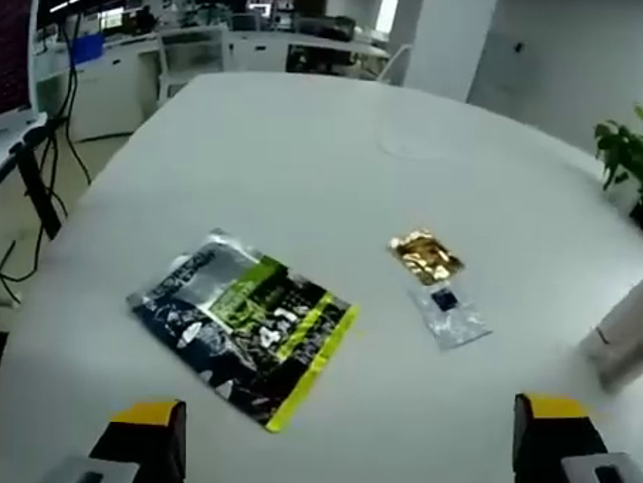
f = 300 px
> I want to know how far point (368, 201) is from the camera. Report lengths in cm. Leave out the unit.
35.9
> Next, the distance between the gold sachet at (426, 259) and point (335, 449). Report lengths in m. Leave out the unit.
0.204
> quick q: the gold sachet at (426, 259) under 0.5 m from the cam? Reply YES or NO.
YES.
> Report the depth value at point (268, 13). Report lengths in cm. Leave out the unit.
360.3
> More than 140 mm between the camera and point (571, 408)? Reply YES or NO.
NO.
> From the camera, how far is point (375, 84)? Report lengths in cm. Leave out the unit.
91.0
